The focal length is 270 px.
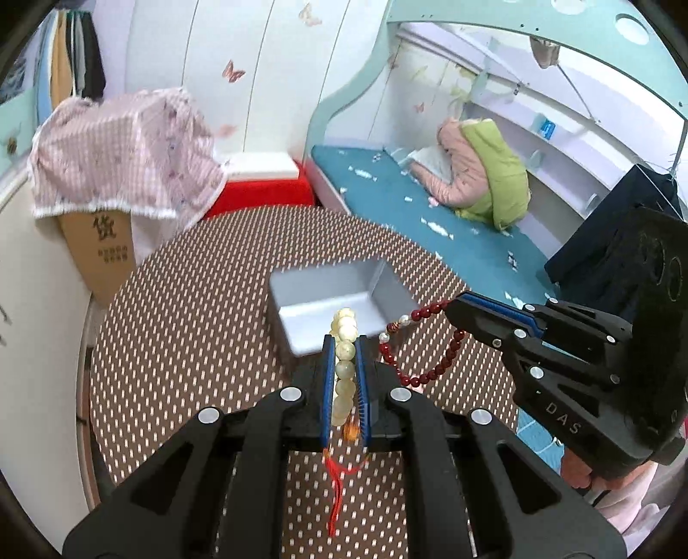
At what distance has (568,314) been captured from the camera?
0.411 feet

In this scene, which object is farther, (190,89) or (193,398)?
(190,89)

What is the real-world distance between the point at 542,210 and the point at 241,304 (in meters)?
1.724

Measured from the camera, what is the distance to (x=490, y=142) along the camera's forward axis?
1.120 metres

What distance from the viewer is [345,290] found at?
0.332m

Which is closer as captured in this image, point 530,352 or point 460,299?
point 530,352

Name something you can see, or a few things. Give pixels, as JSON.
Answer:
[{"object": "cream bracelet", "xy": [345, 344]}]

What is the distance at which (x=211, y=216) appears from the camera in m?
1.183

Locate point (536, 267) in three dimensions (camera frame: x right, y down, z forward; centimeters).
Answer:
(104.4, -5.2, 115.4)

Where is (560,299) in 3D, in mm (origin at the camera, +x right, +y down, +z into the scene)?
(1096, 112, 1002)

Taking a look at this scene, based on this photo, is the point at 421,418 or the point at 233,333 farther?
the point at 233,333

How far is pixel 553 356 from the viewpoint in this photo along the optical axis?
0.091 m

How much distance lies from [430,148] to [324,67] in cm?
78.6

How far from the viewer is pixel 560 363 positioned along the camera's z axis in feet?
0.283

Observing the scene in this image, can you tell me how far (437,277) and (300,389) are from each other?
389 mm

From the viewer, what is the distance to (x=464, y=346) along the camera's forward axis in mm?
337

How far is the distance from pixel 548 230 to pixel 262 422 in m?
1.777

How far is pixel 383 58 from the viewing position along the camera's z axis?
114.5cm
